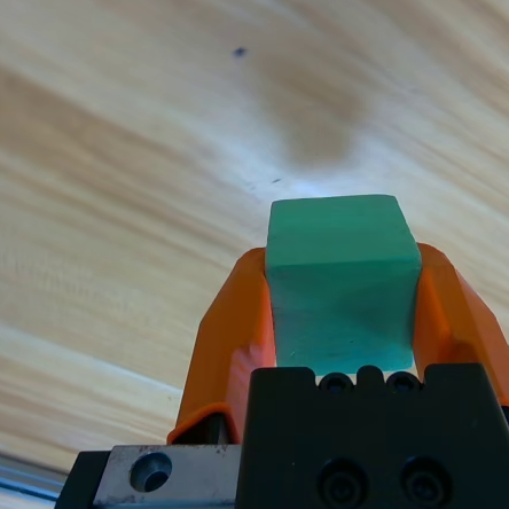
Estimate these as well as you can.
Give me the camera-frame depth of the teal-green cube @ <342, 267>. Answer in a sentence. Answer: The z-distance from the camera to the teal-green cube @ <342, 267> is 0.120 m.
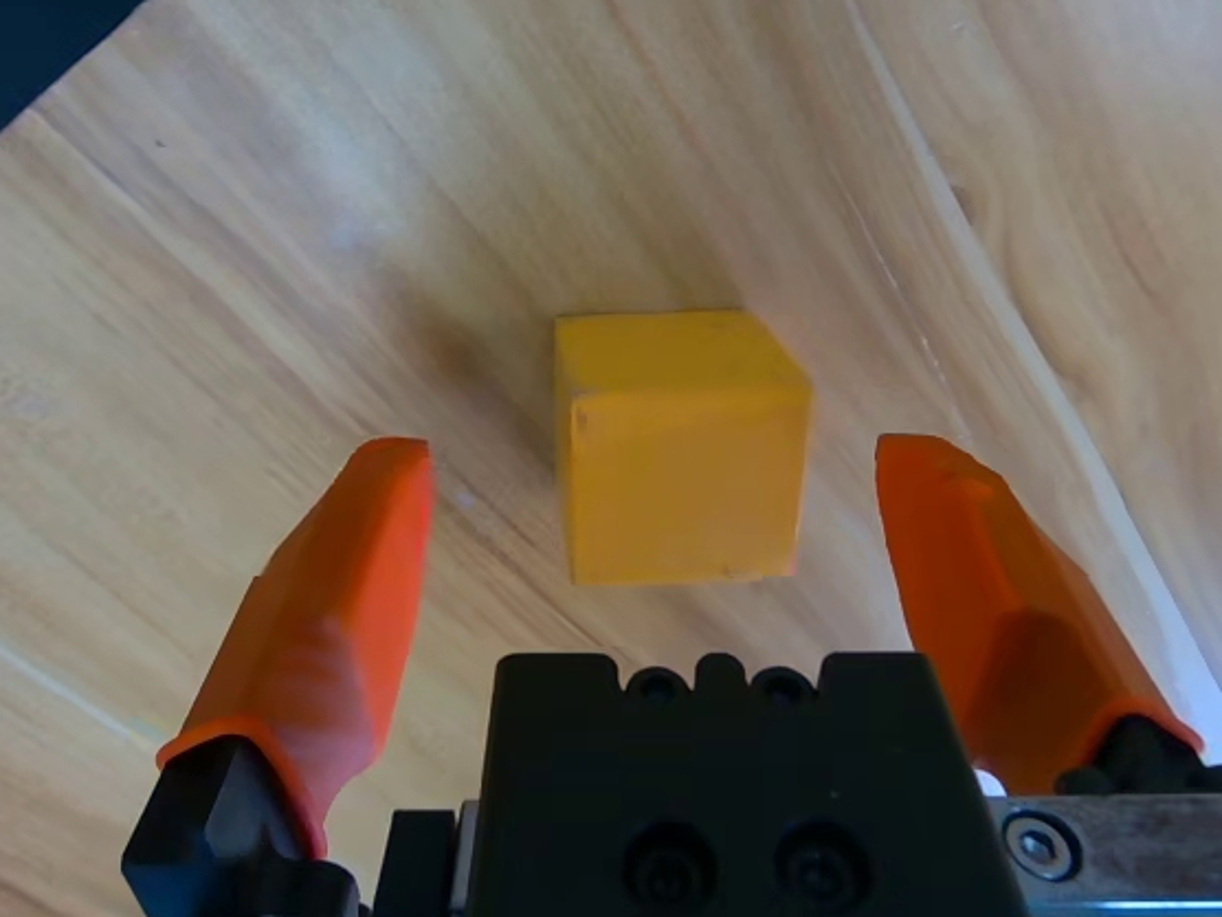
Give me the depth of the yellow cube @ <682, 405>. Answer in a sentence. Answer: The z-distance from the camera to the yellow cube @ <682, 405> is 0.136 m.
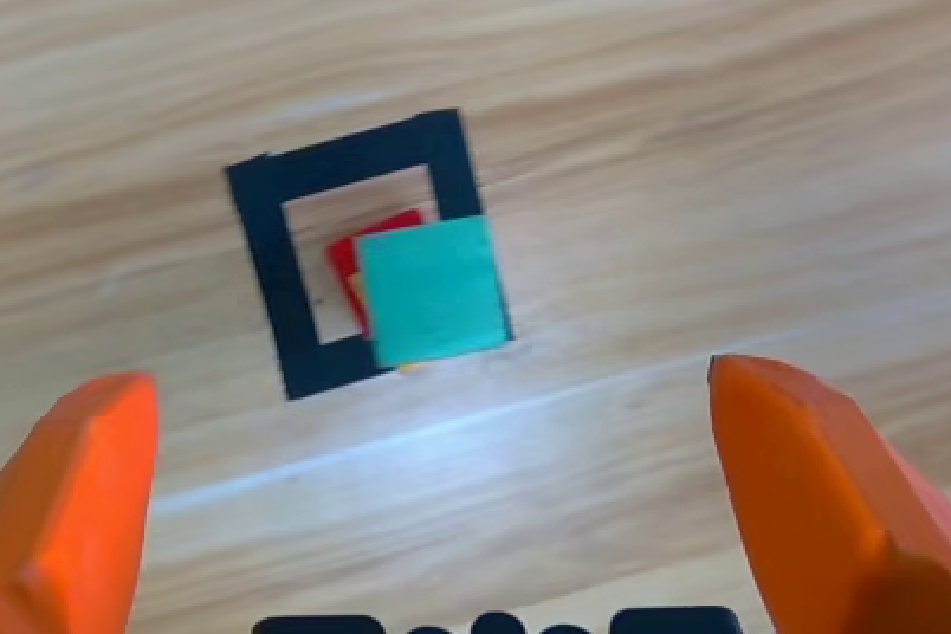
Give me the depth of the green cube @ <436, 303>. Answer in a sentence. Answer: The z-distance from the camera to the green cube @ <436, 303> is 0.324 m.
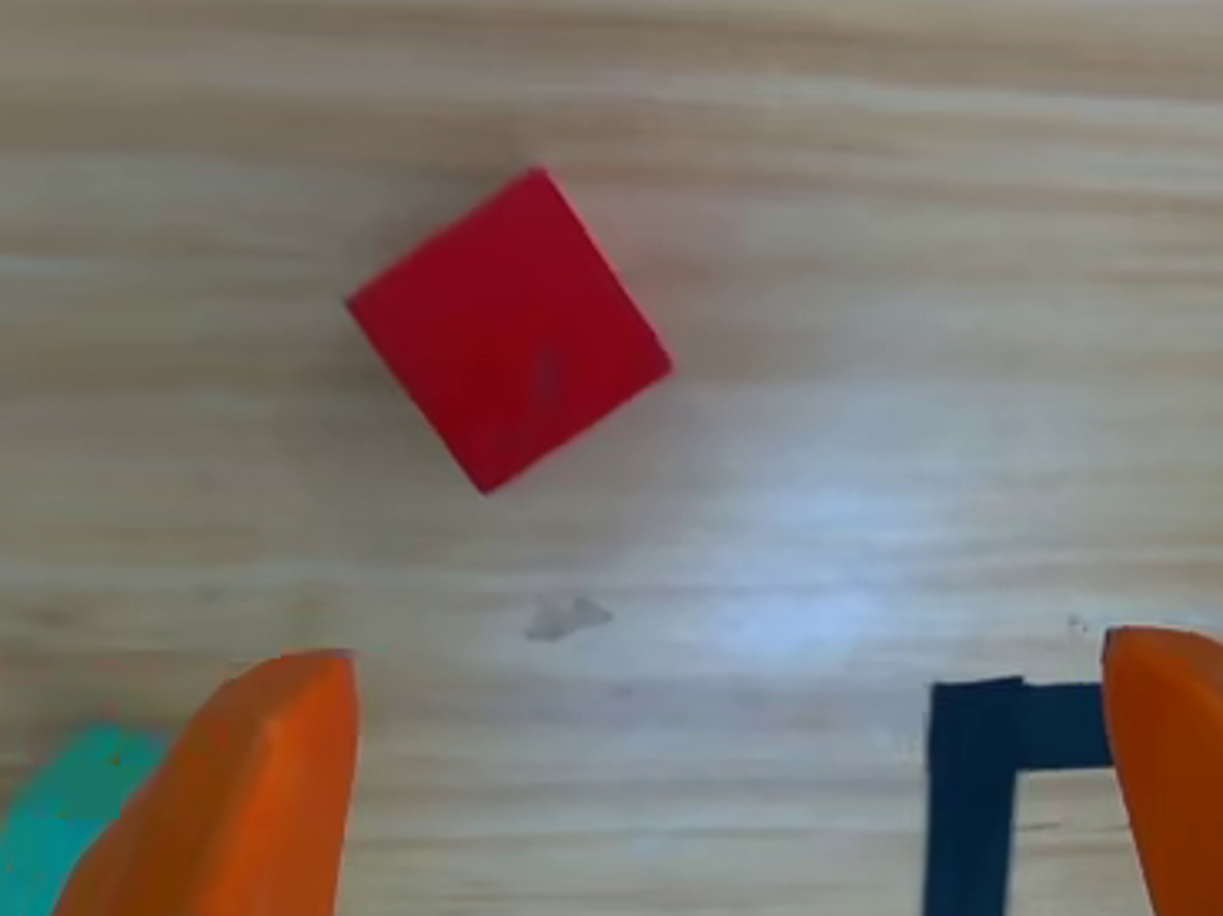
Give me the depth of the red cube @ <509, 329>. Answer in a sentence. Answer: The z-distance from the camera to the red cube @ <509, 329> is 0.218 m.
